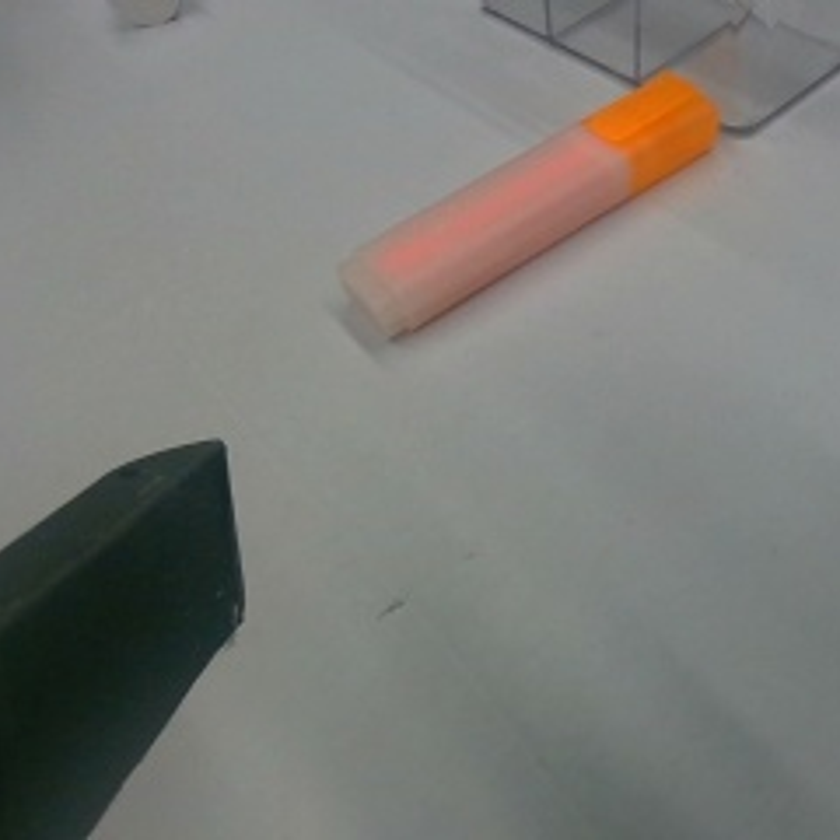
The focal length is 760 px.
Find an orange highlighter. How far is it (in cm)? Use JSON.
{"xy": [439, 257], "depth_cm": 19.0}
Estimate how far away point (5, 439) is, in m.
0.189
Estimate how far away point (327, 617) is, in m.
0.155
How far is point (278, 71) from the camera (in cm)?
27.1
